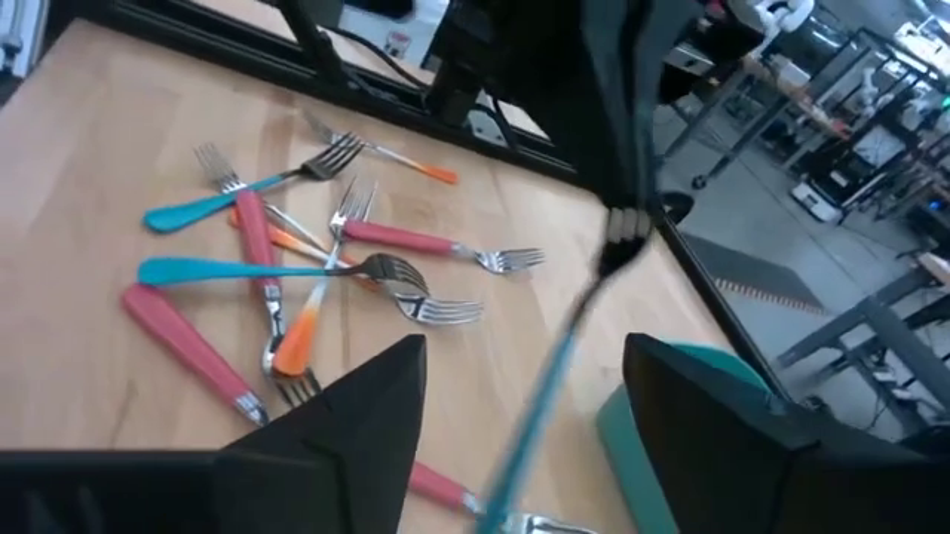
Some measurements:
Operator: Side offset from my fingertips to the teal bin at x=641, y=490, in metres?
Robot: right: 0.10
Operator: Tool tip moves 0.1 meters along its heading. Still short of the teal handle at x=164, y=272 afterwards?
Robot: yes
Operator: The teal bin: how far in front of the fingers, along the direction the hand points, in metres? Just the number.
Robot: 0.16
Operator: what sideways move puts the gripper in line with the teal handle at x=164, y=272, in metres?
Robot: left: 0.19
